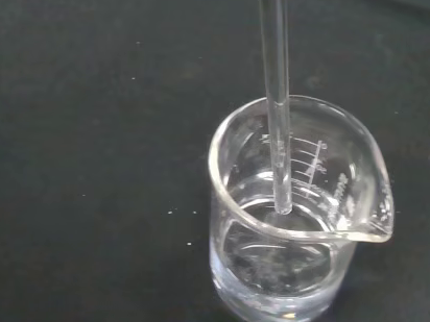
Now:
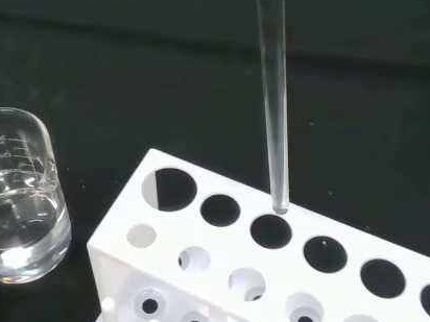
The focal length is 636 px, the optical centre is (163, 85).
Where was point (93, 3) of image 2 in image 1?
out of view
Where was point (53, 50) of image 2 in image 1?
[312, 17]
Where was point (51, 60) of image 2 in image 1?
[309, 30]
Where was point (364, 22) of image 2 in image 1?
out of view
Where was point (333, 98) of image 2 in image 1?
out of view
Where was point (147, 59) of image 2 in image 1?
out of view
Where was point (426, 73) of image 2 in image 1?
out of view
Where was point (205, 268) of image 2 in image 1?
out of view
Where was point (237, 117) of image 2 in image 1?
out of view
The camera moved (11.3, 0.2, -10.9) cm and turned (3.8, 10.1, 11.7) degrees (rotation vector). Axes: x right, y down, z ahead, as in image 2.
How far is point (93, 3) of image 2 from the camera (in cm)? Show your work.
Match in image 1: out of view, so can't triangulate
Depth ≈ 60.9 cm
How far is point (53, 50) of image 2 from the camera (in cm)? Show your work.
Match in image 1: (312, 17)
Lens distortion: small
Corrected for the turn = (312, 17) rotated by (-3.8, -10.1, -11.7) degrees = (185, 44)
Parallax in x = 185 - 53 = 132 px
Pixels from centre = 185 - 163 = 22 px
Depth = (focal length × move right - pixels from centre × move ahead) / parallax = (636 × 11.3 - 22 × (-10.9)) / 132 = (7186.8 - (-239.8)) / 132 = 7426.6 / 132 = 56.3 cm
